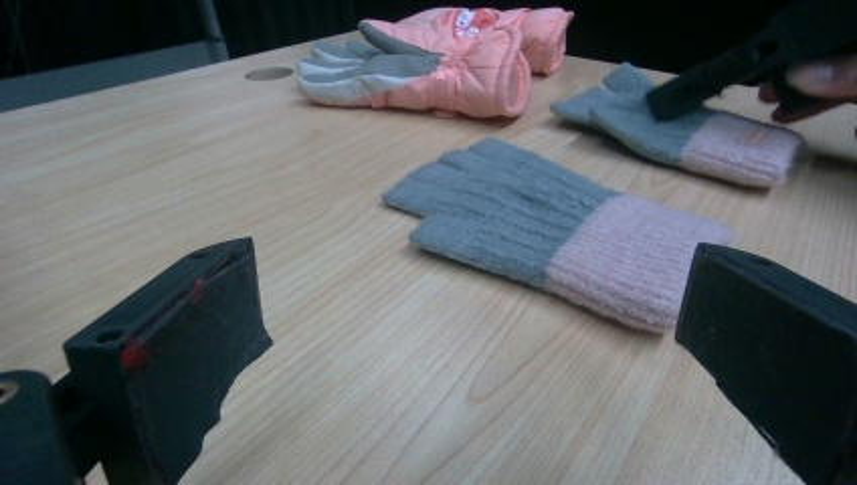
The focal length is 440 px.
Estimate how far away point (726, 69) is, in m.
0.256
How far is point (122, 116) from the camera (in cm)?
36.7
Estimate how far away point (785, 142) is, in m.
0.263
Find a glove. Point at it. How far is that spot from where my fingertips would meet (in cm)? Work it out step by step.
Where the fingertips would meet: pixel (465, 272), depth ≈ 11.4 cm
Glove: pixel (716, 144), depth ≈ 26.7 cm
Forward = object depth - fingertip depth = 26.7 - 11.4 = 15.3 cm
Right of the fingertips ≈ 16.7 cm
Down from the fingertips ≈ -6.8 cm
Straight-line distance = √(forward² + right² + down²) = √(15.3² + 16.7² + (-6.8)²) = 23.6 cm
